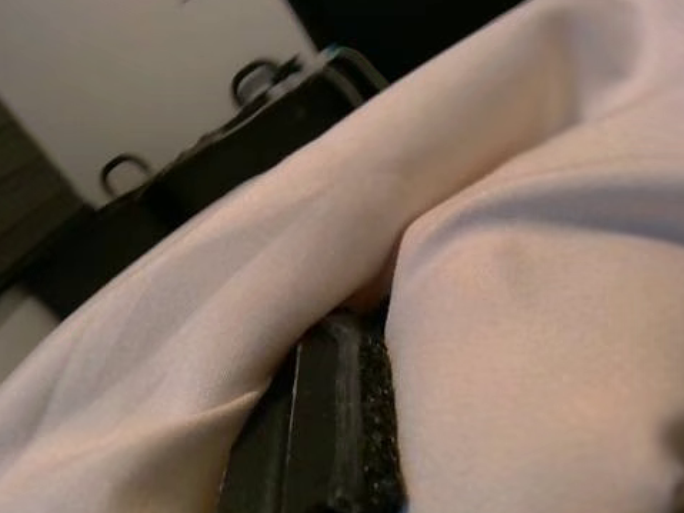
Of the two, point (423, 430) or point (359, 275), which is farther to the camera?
point (359, 275)

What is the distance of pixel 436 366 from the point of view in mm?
64

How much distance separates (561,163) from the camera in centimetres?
8.0

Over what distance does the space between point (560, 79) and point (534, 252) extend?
52mm

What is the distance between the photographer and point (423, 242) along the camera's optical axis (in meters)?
0.080

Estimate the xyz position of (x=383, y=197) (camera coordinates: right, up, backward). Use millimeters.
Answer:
(6, 9, -89)

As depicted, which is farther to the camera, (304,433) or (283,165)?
(283,165)

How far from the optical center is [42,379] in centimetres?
9.4

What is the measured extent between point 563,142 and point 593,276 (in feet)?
0.097

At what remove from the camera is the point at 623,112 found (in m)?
0.093

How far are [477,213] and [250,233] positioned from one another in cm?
3.3

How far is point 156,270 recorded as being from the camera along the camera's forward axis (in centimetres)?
9.1

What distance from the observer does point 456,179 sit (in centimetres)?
9.5

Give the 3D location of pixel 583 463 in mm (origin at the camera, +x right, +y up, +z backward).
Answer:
(23, -20, -55)

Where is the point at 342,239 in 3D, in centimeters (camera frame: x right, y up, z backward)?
(0.0, 0.2, -8.4)

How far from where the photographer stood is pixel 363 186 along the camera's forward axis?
89mm

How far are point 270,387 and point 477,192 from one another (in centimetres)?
3.9

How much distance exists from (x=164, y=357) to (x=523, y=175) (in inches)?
2.21

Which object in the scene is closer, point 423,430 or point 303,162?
point 423,430

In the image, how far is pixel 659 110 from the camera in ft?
0.294

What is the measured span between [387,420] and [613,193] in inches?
1.58
